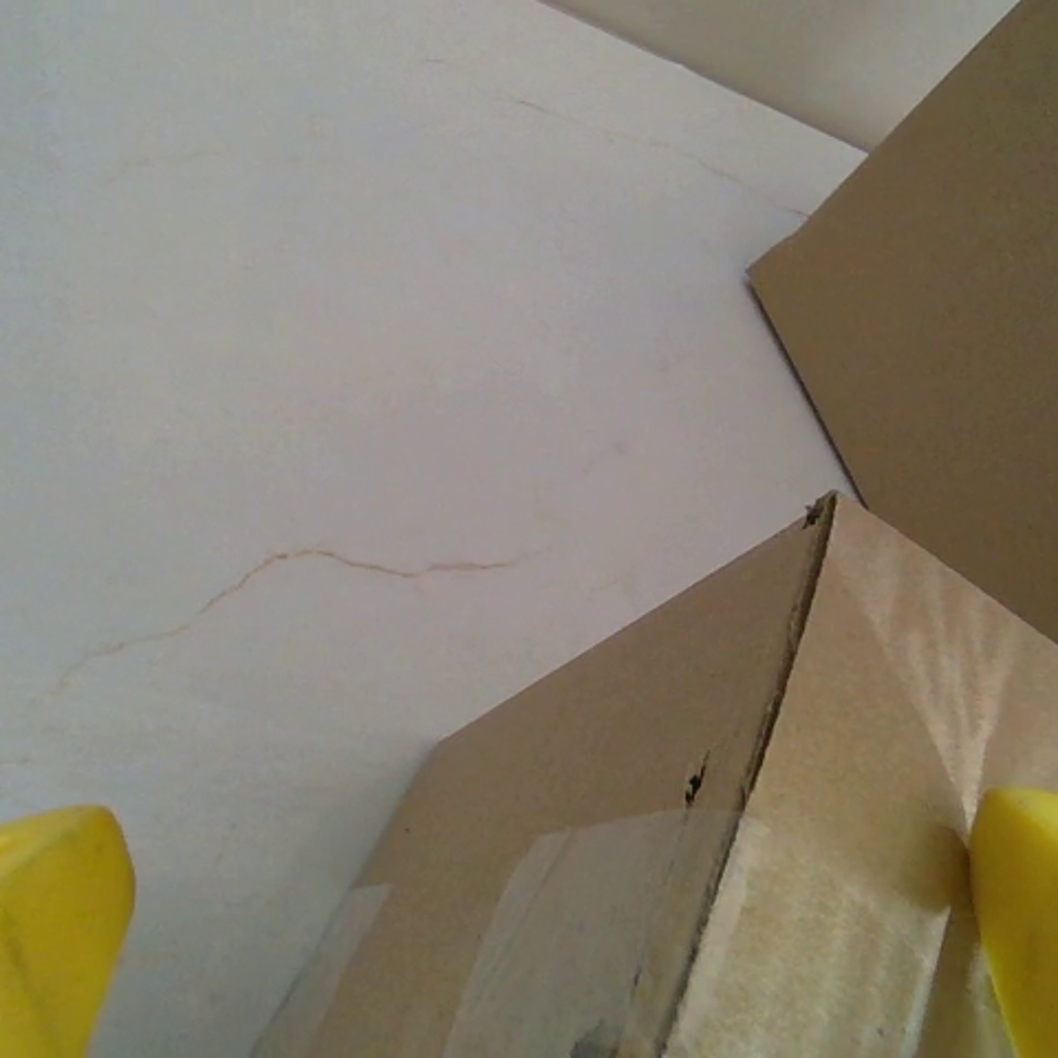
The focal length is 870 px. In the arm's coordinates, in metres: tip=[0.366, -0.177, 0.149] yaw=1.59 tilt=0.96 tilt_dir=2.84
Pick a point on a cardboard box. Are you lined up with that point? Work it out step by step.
Cardboard box: pixel (693, 849)
Going straight down, the gripper lands at: (310, 900)
Gap right in the picture ~ 0.005 m
Gap up in the picture ~ -0.001 m
Picture right, in the arm's axes = (cos(yaw), sin(yaw)) = (cos(1.59), sin(1.59)) = (-0.019, 1.000)
Picture up, in the arm's axes = (-sin(yaw), cos(yaw)) = (-1.000, -0.019)
Move = gap right * picture right + gap up * picture up = 0.005 * (-0.019, 1.000) + (-0.001) * (-1.000, -0.019) = (0.001, 0.005) m
Goal = tip + move = (0.366, -0.177) + (0.001, 0.005) = (0.367, -0.172) m
Length of the move = sqrt(0.001**2 + 0.005**2) = 0.005 m
Lined up (within 0.02 m)? 0.005 < 0.02, so yes
